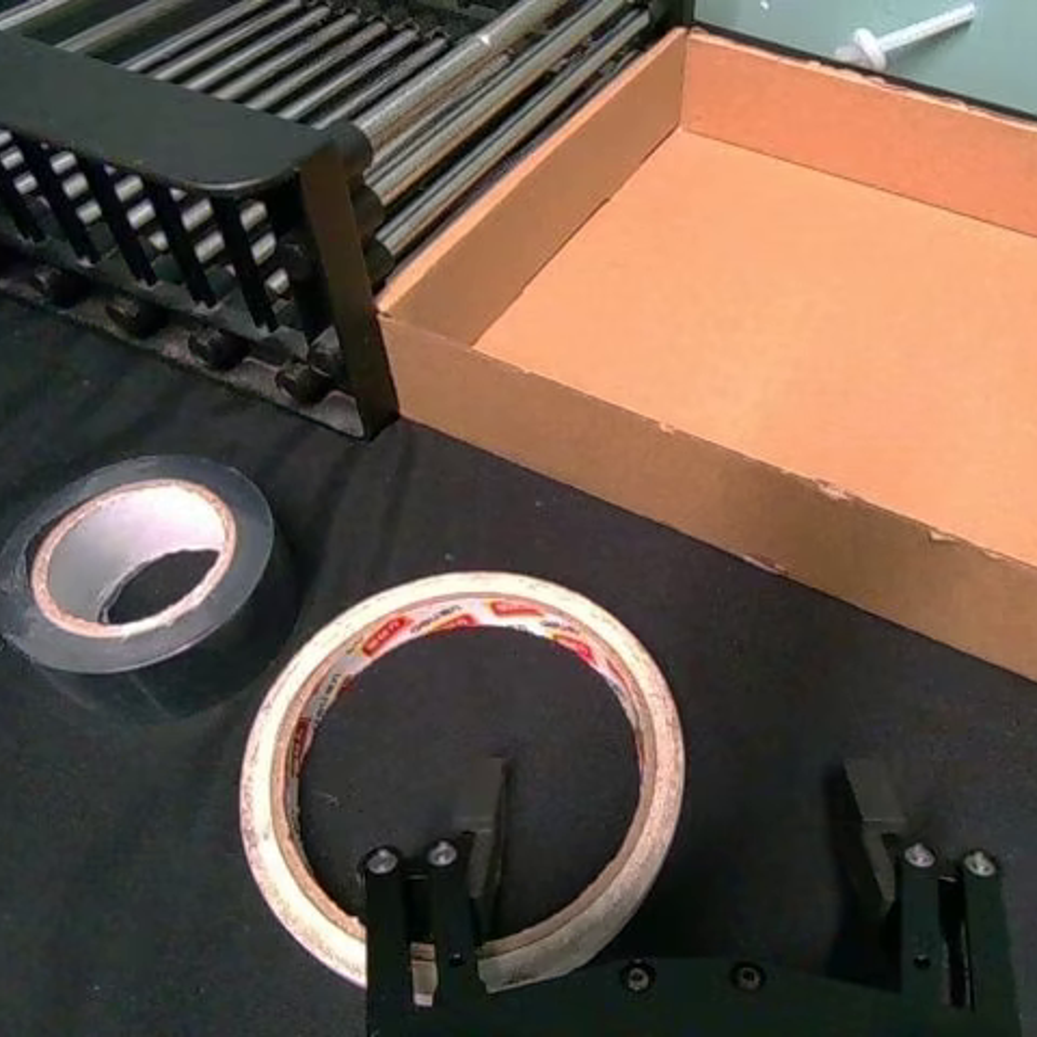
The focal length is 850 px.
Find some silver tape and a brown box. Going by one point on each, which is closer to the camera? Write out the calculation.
Silver tape: at (176, 660), depth ≈ 17.3 cm
Brown box: at (847, 325), depth ≈ 28.4 cm
Comparison: 17.3 < 28.4
Answer: silver tape
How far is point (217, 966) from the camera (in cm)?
16.1
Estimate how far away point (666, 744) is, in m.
0.18
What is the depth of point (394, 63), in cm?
36.6
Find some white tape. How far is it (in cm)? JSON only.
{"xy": [415, 610], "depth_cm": 20.3}
